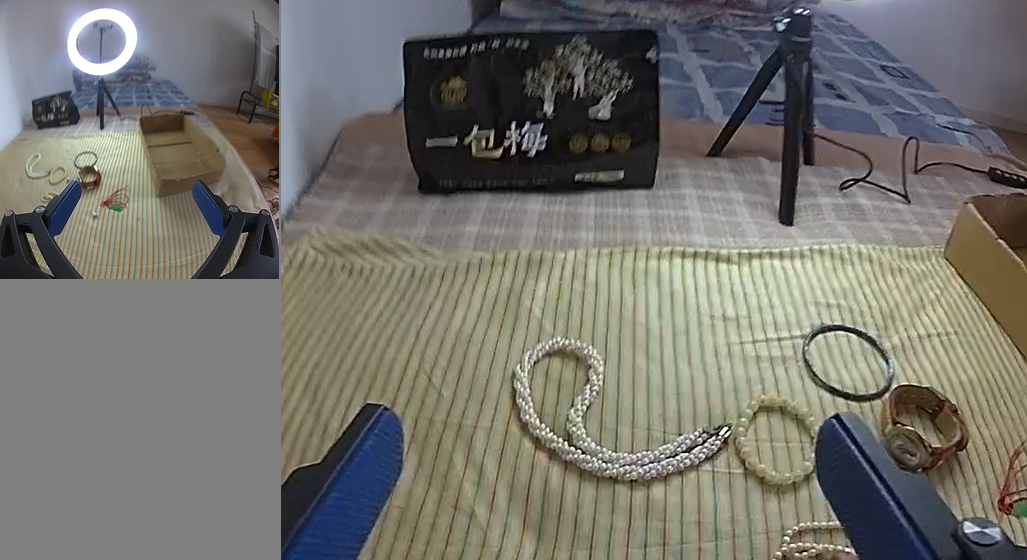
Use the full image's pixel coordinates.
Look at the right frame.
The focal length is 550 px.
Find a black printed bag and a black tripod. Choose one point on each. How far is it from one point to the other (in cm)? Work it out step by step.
Black printed bag: at (531, 123), depth: about 48.6 cm
Black tripod: at (795, 92), depth: about 47.6 cm
Offset in the image plane: about 24.8 cm
Depth offset = 48.6 - 47.6 = 1.0 cm
Distance = sqrt(offset in the image plane^2 + depth offset^2) = sqrt(24.8^2 + 1.0^2) = 24.8 cm
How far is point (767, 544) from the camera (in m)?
0.251
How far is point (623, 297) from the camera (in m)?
0.398
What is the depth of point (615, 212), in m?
0.490
